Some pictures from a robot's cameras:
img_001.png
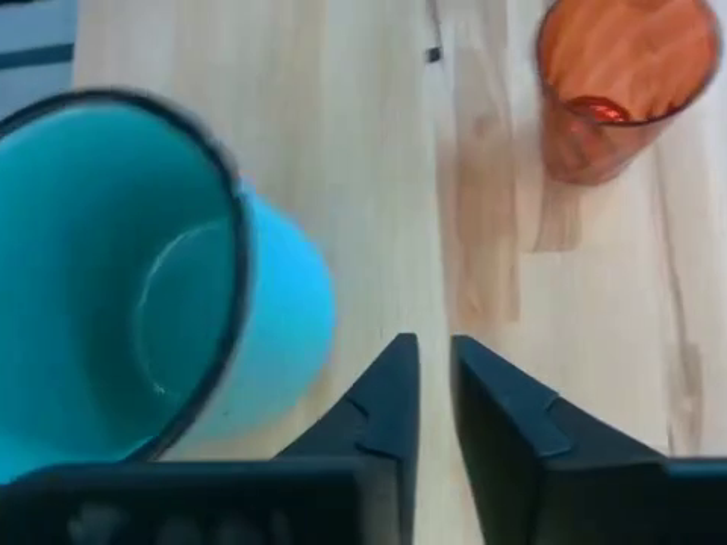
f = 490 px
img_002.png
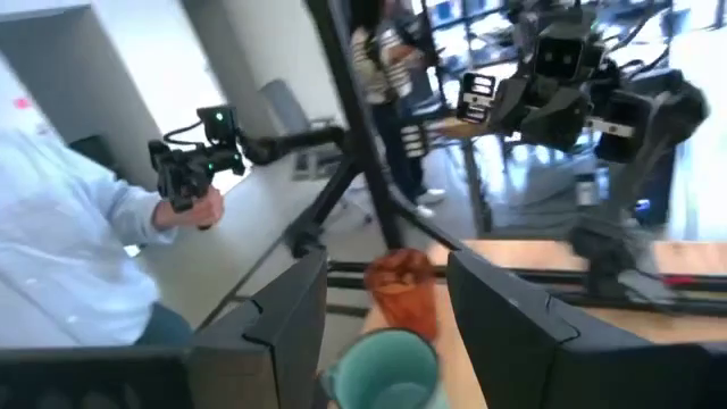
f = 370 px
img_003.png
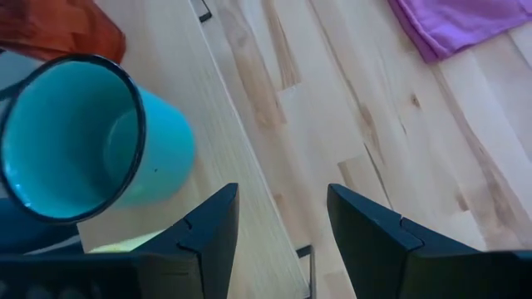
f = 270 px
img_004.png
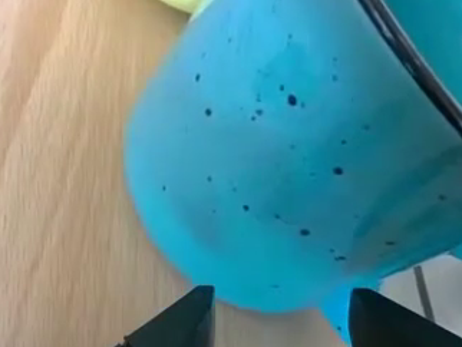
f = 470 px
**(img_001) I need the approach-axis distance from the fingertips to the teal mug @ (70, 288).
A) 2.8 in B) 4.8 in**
A

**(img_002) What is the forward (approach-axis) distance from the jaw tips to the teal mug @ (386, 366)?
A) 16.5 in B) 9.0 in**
B

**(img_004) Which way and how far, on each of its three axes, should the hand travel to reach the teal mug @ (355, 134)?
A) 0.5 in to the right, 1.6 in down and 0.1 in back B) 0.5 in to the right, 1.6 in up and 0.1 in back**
B

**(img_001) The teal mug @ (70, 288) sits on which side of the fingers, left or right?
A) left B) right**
A

